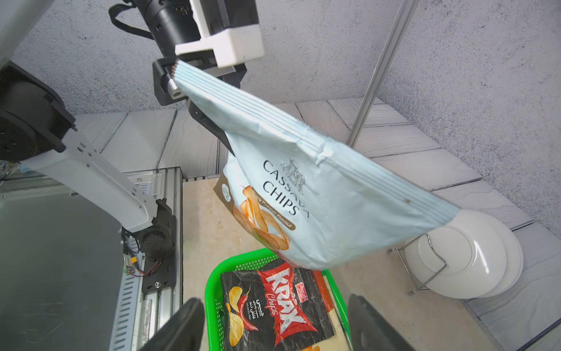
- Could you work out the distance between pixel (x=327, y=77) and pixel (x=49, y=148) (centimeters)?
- Best guess: 71.0 centimetres.
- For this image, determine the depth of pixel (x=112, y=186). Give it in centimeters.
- It's about 32.4 centimetres away.
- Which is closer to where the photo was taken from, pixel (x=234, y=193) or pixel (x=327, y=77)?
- Pixel (x=234, y=193) is the nearer one.
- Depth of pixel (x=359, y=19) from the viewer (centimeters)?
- Its depth is about 63.2 centimetres.
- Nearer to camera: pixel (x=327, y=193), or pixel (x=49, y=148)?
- Pixel (x=327, y=193) is nearer the lens.
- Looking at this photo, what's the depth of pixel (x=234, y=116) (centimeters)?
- About 12.3 centimetres from the camera.
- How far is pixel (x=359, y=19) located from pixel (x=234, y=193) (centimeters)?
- About 66.9 centimetres, straight-line.
